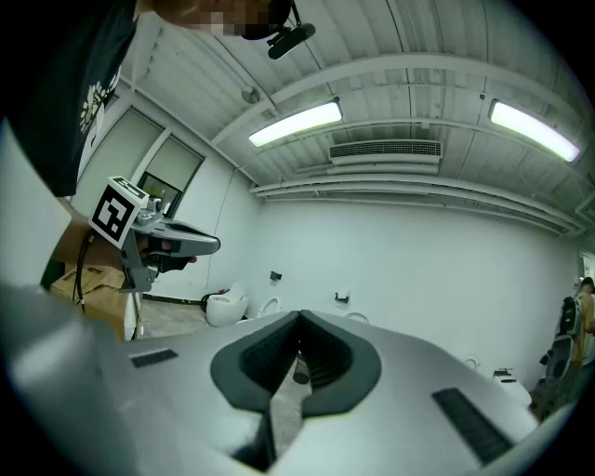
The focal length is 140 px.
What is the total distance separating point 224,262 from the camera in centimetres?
272.0

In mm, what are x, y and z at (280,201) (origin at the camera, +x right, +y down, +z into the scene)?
(-429, -955, 3189)

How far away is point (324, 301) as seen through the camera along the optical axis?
1843 mm

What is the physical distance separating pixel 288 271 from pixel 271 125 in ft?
6.888

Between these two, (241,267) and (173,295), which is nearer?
(173,295)

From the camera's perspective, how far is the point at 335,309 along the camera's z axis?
5.700ft

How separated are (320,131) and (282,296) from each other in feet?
7.971

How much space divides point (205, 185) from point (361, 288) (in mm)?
3065

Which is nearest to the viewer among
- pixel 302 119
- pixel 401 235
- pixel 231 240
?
pixel 302 119

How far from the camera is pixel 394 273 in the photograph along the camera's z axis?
1524 mm

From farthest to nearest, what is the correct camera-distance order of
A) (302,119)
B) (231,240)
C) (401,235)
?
(231,240) → (401,235) → (302,119)

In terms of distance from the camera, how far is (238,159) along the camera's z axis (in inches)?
96.75

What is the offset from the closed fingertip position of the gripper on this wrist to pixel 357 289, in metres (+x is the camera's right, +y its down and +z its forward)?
(0.767, 0.561, 1.586)

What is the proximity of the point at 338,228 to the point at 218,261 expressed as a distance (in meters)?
2.385

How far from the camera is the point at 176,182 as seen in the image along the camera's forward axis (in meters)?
1.862

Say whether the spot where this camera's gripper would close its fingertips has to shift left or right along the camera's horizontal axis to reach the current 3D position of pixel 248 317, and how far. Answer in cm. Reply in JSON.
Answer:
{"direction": "left", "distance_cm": 93.0}

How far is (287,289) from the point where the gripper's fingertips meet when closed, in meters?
2.232

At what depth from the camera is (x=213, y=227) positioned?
247.0cm

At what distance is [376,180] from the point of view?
1585 mm

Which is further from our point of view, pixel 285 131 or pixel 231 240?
pixel 231 240

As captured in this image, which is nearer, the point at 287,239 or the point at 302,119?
the point at 302,119

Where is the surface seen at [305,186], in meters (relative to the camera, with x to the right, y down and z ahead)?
(0.111, -0.928, 2.239)

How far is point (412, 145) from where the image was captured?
1143 millimetres

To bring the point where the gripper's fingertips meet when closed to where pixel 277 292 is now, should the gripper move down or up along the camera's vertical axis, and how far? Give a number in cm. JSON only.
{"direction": "down", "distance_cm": 79.7}

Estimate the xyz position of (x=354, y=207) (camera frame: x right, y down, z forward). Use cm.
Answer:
(91.1, -56.0, 216.4)

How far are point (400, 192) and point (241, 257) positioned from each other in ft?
10.471

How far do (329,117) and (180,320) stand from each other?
317.3 cm
